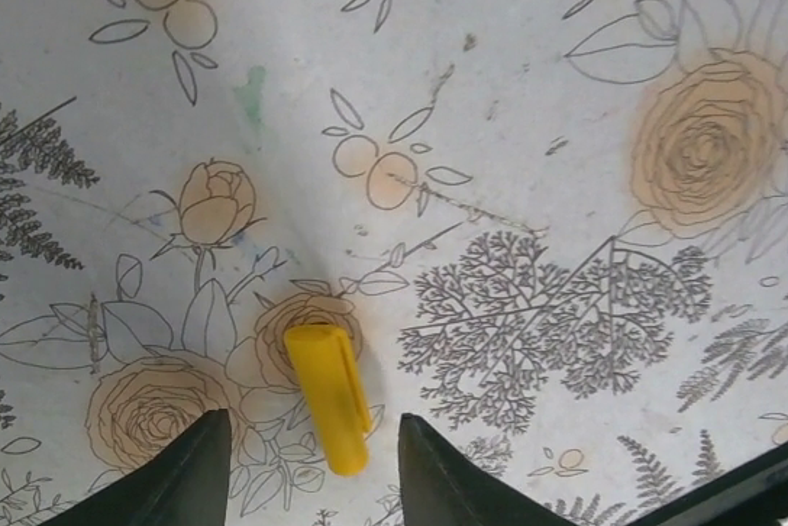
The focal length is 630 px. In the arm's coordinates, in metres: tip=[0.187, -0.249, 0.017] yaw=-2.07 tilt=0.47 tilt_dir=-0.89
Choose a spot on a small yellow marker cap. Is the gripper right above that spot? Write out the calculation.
Small yellow marker cap: at (316, 342)
Where the gripper would land: (313, 413)
Gap right in the picture ≈ 0.001 m
Gap up in the picture ≈ 0.020 m
Picture right, in the arm's axes = (cos(yaw), sin(yaw)) = (cos(-2.07), sin(-2.07)) = (-0.479, -0.878)
Picture up, in the arm's axes = (-sin(yaw), cos(yaw)) = (0.878, -0.479)
Move = gap right × picture right + gap up × picture up = 0.001 × (-0.479, -0.878) + 0.020 × (0.878, -0.479) = (0.017, -0.010) m
Goal = tip + move = (0.187, -0.249) + (0.017, -0.010) = (0.204, -0.259) m
Length of the move = √(0.017² + (-0.010)²) = 0.01972 m
Lined up (within 0.02 m)? 0.01972 < 0.02, so yes
